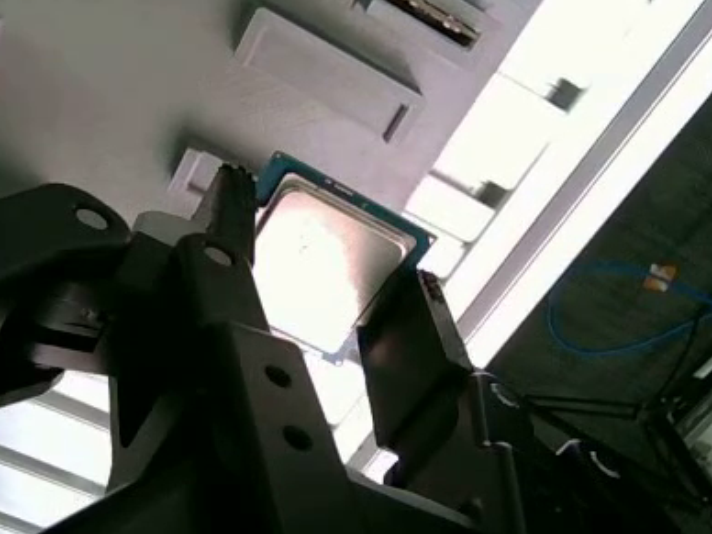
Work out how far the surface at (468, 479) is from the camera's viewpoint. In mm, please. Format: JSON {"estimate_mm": 105}
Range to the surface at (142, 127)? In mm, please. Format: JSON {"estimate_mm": 231}
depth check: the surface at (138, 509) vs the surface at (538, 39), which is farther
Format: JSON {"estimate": "surface at (538, 39)"}
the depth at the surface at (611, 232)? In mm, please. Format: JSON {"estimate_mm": 1235}
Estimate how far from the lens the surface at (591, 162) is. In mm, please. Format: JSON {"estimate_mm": 261}
